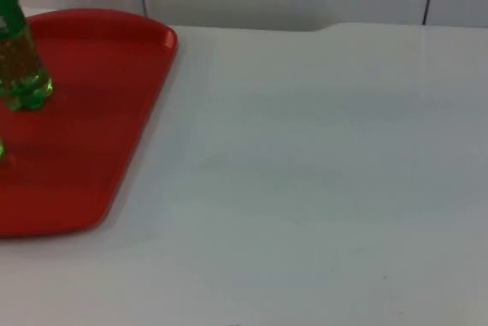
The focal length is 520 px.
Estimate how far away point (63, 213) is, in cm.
51.7
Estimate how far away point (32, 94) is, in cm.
61.4
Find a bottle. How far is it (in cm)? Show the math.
Position in the image: (26, 80)
Opposite edges: (26, 20), (26, 108)
Apparent size = 108 − 20 = 88 px
Physical size ≈ 10.0 cm
Distance = focal length × physical size / apparent size = 520 × 10.0 / 88 = 59.1 cm
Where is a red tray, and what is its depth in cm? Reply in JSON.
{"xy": [107, 57], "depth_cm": 69.1}
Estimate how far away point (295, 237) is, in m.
0.49
